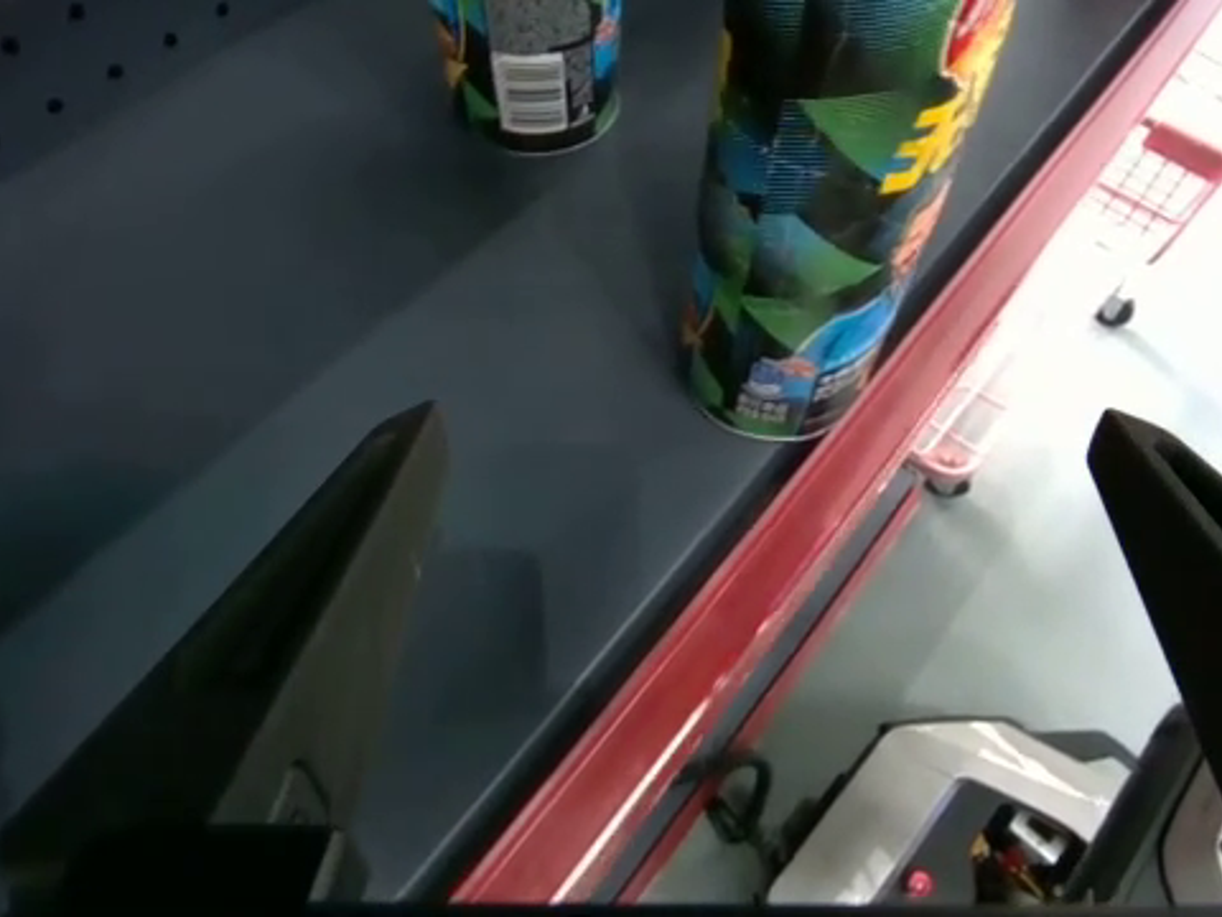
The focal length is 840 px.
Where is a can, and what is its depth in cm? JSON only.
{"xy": [851, 75], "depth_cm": 16.1}
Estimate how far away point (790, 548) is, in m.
0.288
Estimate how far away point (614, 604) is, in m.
0.250
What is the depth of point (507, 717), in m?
0.234
